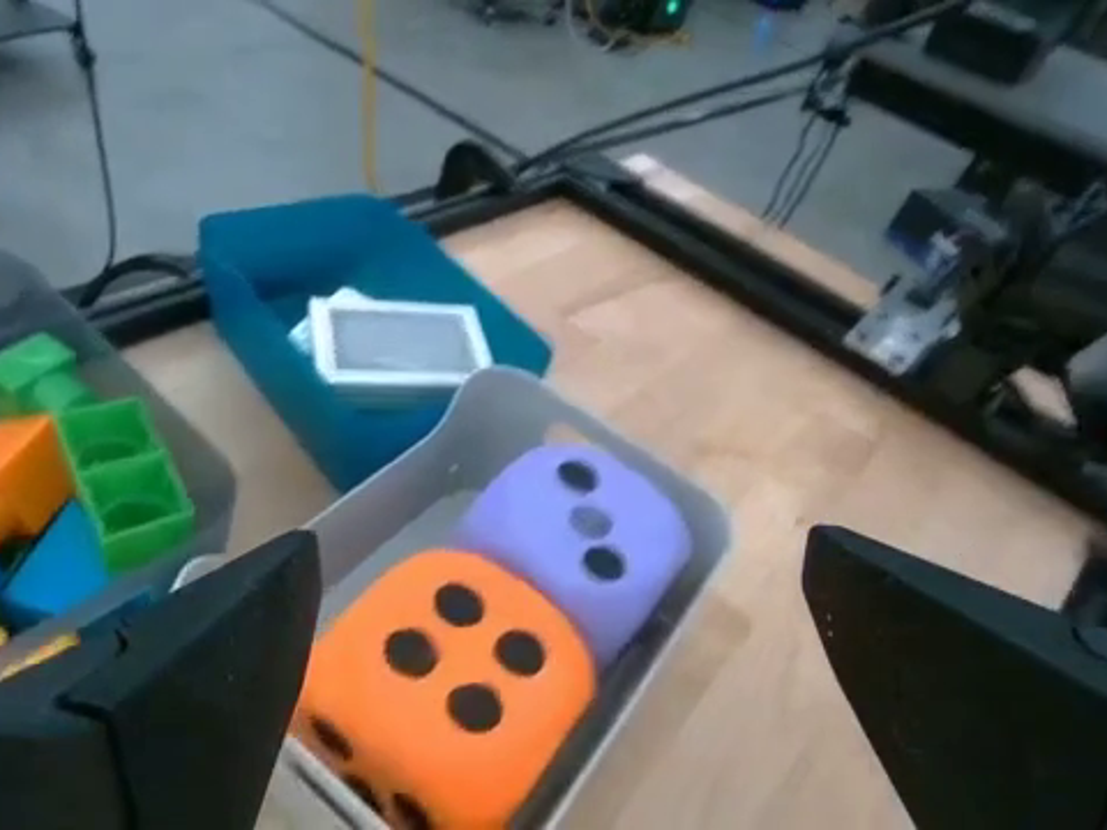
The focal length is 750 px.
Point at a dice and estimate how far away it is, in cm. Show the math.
Location: (448, 690)
Endpoints: (344, 614), (542, 768)
Size in pixels = sqrt((542 - 344)^2 + (768 - 614)^2) = 251 px
Real size: about 7.7 cm
Distance from the camera = focal length * real size / size in pixels = 750 * 7.7 / 251 = 23.0 cm
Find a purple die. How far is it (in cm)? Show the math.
Location: (570, 519)
Endpoints: (504, 472), (656, 600)
Size in pixels = sqrt((656 - 504)^2 + (600 - 472)^2) = 199 px
Real size: about 7.5 cm
Distance from the camera = focal length * real size / size in pixels = 750 * 7.5 / 199 = 28.3 cm
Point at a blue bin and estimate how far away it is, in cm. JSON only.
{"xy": [284, 252], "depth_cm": 46.0}
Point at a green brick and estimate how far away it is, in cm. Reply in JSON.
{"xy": [33, 383], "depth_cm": 30.1}
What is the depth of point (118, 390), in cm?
30.7
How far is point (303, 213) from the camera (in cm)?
45.2
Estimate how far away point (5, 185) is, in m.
1.997
